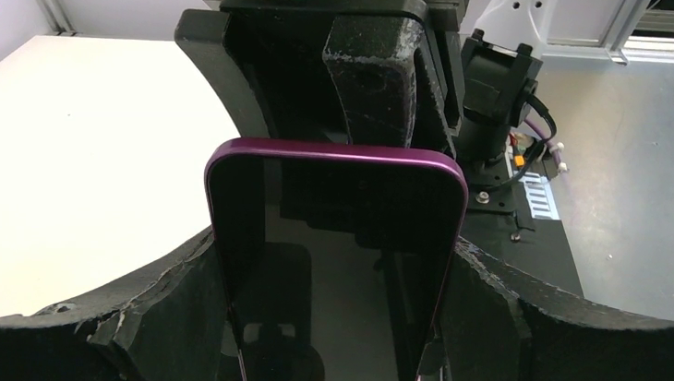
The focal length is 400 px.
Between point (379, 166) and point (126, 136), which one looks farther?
point (126, 136)

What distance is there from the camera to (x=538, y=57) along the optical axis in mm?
384

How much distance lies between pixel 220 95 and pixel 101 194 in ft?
1.316

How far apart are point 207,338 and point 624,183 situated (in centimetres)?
51.7

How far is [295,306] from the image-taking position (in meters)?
0.138

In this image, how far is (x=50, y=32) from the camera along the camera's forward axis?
74.6cm

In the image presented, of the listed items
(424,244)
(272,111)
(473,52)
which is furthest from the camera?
(473,52)

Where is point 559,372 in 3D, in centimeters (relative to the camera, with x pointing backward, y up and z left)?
(-6.3, -2.9, -3.5)

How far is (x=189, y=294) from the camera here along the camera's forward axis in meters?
0.100

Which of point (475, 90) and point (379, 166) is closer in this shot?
point (379, 166)

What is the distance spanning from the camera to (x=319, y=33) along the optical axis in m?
0.109

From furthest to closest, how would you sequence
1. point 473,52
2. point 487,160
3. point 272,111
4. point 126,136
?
point 126,136
point 487,160
point 473,52
point 272,111

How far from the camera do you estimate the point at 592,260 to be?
1.301 feet

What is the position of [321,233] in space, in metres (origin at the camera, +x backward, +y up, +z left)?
(-0.118, -0.013, 0.004)

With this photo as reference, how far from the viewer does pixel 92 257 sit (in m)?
0.405

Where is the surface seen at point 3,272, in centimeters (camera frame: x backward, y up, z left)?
(-39.5, -8.1, 33.1)

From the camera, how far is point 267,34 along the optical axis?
120 mm

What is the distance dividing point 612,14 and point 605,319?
0.754m

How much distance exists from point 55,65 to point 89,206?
1.138ft

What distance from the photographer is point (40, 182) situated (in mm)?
476

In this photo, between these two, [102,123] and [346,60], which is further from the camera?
[102,123]

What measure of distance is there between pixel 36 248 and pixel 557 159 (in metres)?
0.589

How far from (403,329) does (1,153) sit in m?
0.596
